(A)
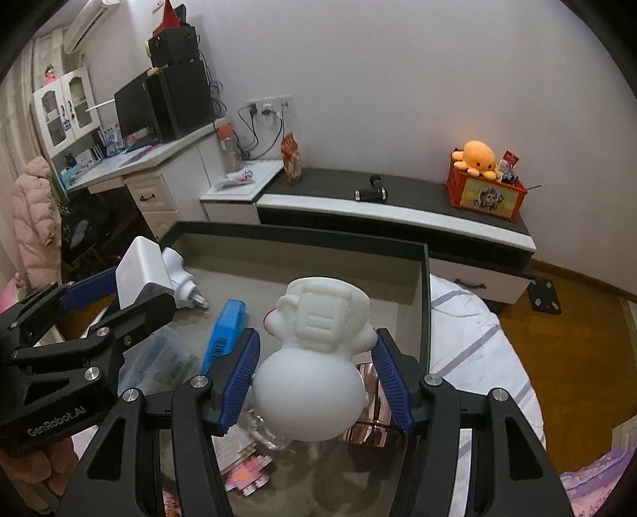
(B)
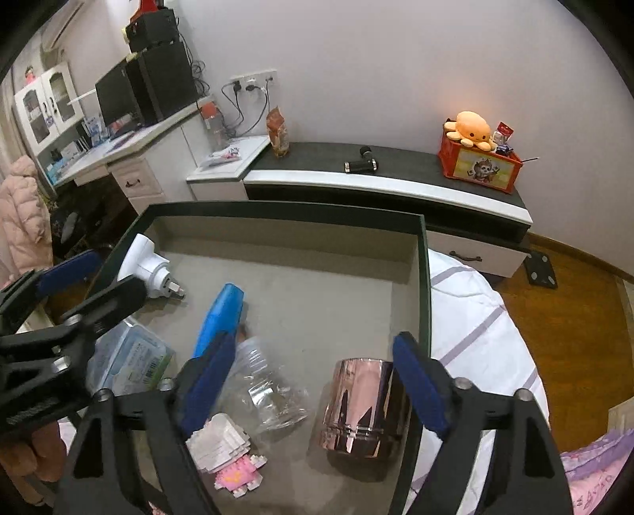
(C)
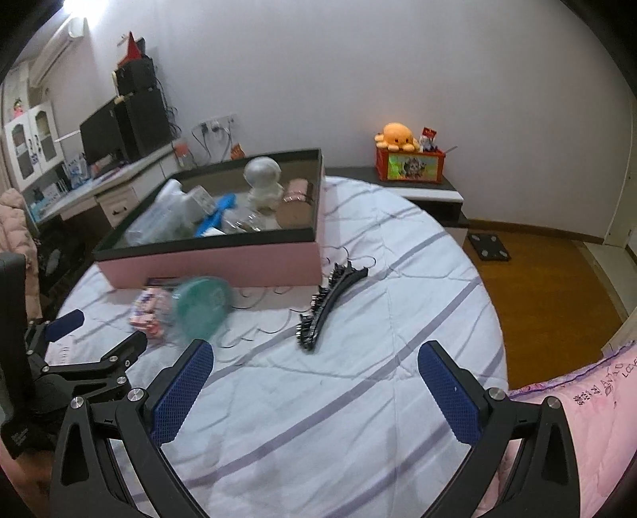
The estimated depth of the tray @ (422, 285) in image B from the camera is 14.5cm.
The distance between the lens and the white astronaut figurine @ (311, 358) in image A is 8.9cm.
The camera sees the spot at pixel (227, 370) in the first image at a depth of 8.0cm.
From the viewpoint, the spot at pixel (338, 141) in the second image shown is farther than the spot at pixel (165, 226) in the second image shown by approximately 79.5cm.
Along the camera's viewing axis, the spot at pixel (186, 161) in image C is 116.5cm out.
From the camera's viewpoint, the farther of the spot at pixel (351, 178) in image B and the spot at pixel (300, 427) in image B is the spot at pixel (351, 178) in image B.
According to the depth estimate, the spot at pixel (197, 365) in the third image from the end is 19.4cm from the camera.
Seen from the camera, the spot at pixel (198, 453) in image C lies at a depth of 11.7cm.
